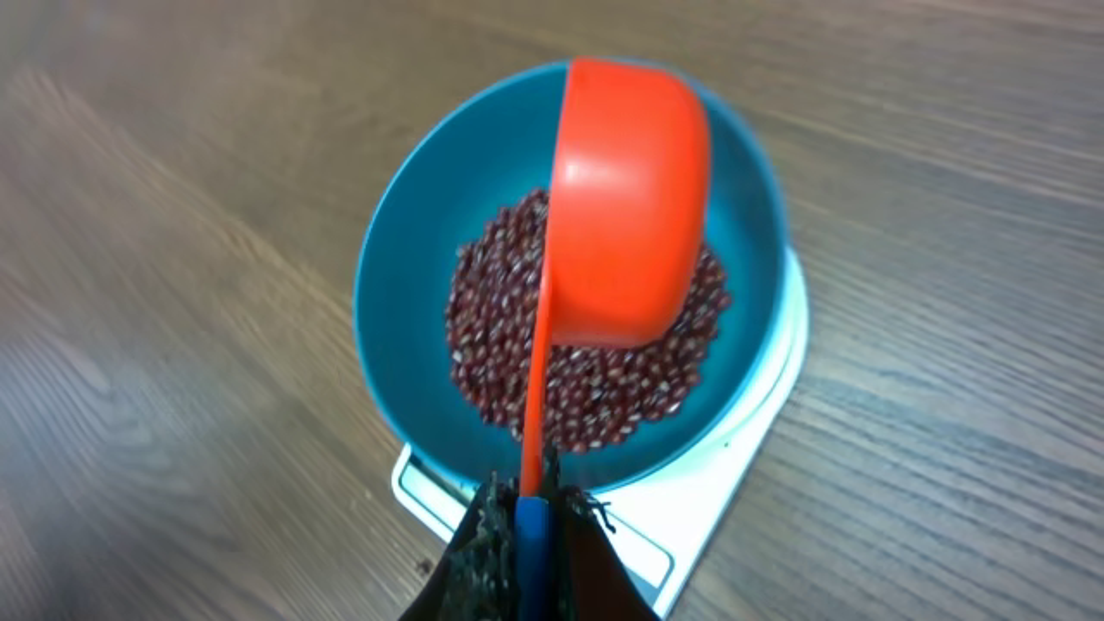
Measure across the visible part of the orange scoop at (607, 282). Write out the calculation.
Actual span ≈ 2.8 cm
Edge pixels: (542, 275), (686, 292)
Span in pixels = √((686 − 542)² + (292 − 275)²) = 145 px
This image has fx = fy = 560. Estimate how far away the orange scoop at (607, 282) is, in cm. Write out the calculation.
Depth = focal length × actual span ÷ span in pixels = 560 × 2.8 ÷ 145 = 10.8 cm
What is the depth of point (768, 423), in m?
0.24
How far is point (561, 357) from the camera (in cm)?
23.9
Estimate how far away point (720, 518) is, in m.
0.23
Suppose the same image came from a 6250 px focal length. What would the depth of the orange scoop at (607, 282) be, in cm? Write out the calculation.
Depth = focal length × actual span ÷ span in pixels = 6250 × 2.8 ÷ 145 = 120.7 cm
